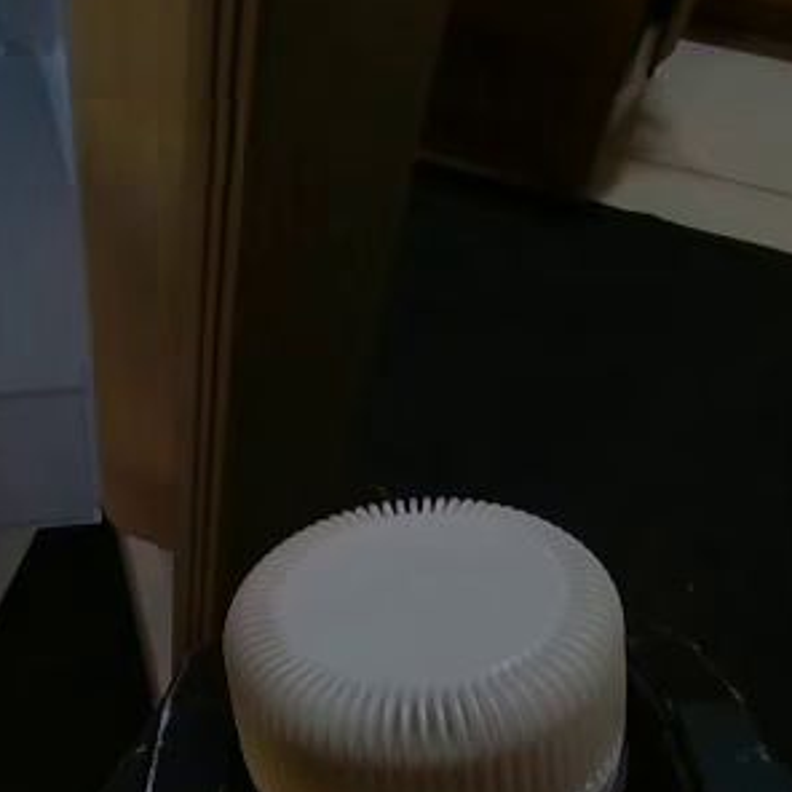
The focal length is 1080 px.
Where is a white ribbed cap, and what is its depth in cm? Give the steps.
Location: (426, 651)
Edge pixels: (234, 707), (624, 684)
Size in pixels = √((624 - 234)² + (707 - 684)²) = 391 px
Real size ≈ 2.6 cm
Depth = focal length × real size / size in pixels = 1080 × 2.6 / 391 = 7.2 cm
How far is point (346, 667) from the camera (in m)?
0.069
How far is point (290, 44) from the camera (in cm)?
17.4
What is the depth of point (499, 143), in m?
0.884
